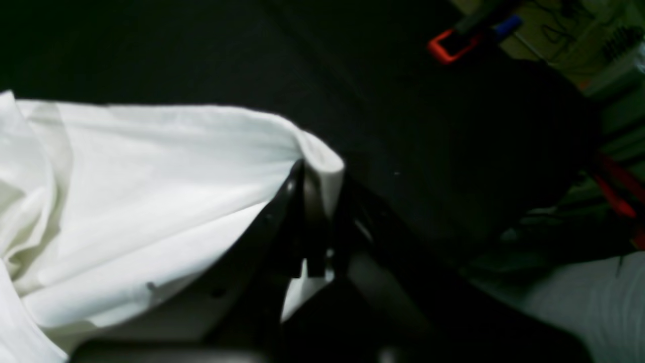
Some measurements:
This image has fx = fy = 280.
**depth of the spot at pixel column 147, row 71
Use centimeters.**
Around 26.3 centimeters

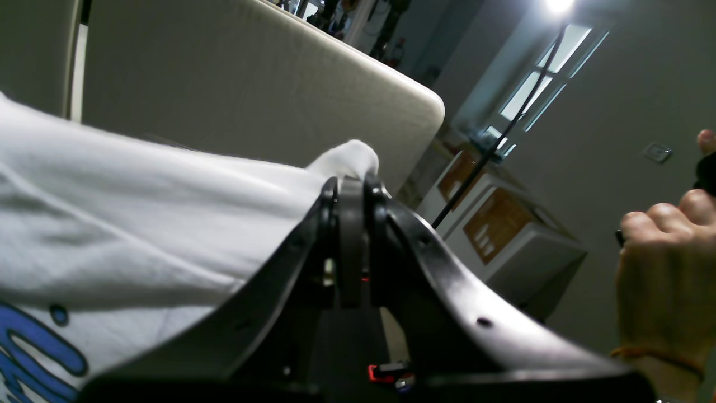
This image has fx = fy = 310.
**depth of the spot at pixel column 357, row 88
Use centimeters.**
Around 65.4 centimeters

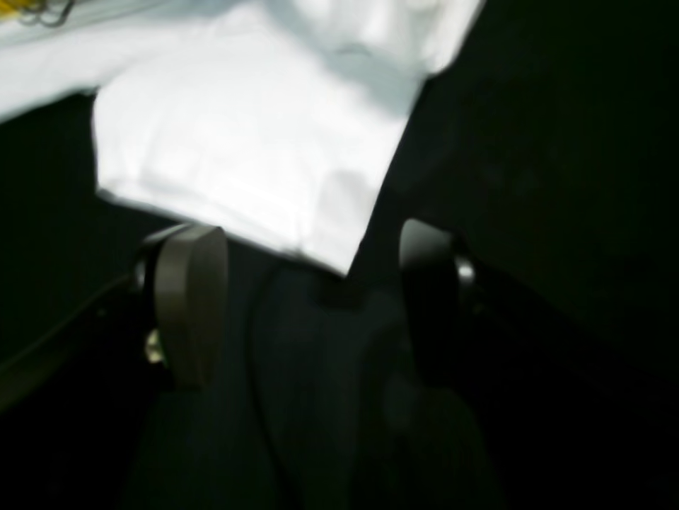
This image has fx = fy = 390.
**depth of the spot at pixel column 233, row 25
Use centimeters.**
Around 20.3 centimeters

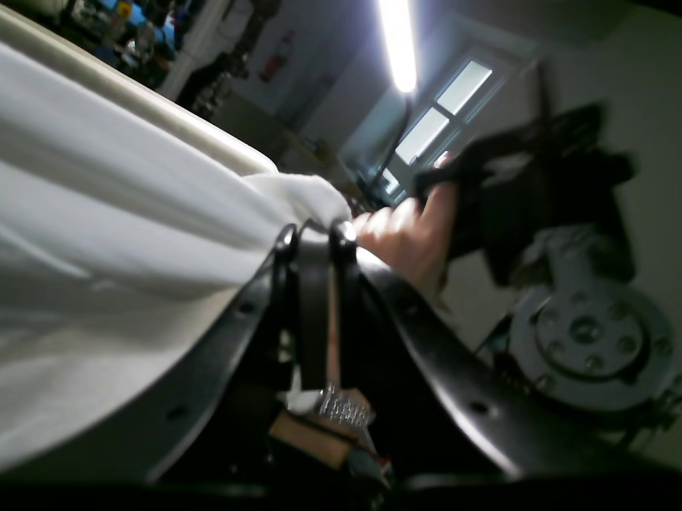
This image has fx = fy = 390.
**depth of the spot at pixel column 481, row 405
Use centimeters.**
Around 5.9 centimeters

